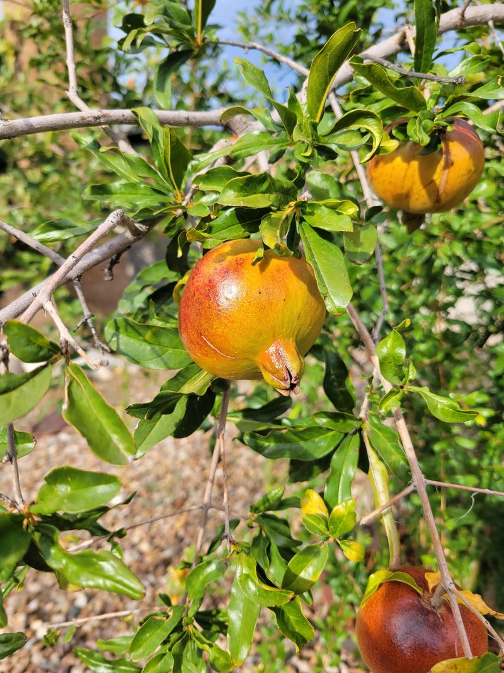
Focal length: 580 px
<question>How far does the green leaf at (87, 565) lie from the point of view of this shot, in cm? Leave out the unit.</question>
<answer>26.2</answer>
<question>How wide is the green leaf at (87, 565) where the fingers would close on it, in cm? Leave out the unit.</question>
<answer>1.7</answer>
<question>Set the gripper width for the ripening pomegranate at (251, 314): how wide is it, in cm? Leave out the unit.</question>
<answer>7.4</answer>
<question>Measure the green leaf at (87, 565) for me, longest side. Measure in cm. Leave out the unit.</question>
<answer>5.5</answer>
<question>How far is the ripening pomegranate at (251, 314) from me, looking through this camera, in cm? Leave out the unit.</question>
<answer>28.6</answer>
